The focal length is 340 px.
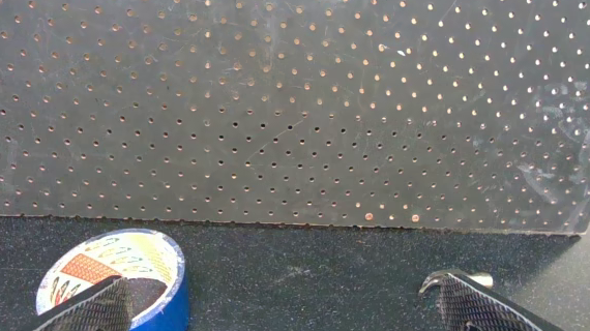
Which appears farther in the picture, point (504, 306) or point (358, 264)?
point (358, 264)

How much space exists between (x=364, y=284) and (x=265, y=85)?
19.8 centimetres

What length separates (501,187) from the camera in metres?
0.364

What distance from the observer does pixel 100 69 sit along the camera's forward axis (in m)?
0.291

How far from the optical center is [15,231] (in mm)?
310

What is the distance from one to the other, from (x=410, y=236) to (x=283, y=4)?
0.260 m

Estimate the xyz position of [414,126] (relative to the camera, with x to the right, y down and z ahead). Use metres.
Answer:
(0.115, -0.037, 0.332)

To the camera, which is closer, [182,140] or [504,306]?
[504,306]

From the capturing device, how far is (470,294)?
0.276ft

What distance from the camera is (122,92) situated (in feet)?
0.977

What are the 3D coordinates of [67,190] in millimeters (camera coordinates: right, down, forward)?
(-222, 25, 322)

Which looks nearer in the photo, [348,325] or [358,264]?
[348,325]

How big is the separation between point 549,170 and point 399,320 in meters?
0.240

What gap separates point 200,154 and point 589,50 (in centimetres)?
38.2

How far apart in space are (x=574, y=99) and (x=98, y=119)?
457mm

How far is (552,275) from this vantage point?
0.330 metres

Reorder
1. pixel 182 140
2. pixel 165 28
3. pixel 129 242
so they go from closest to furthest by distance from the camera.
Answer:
pixel 129 242
pixel 165 28
pixel 182 140

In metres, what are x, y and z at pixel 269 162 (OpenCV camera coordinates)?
(-0.025, -0.002, 0.330)

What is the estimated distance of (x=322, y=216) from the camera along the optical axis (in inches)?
13.91

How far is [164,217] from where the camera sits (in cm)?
33.9

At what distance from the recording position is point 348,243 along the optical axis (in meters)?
0.342

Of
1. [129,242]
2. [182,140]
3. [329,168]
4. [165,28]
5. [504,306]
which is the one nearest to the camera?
[504,306]

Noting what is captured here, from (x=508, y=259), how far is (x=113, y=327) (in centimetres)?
37.4
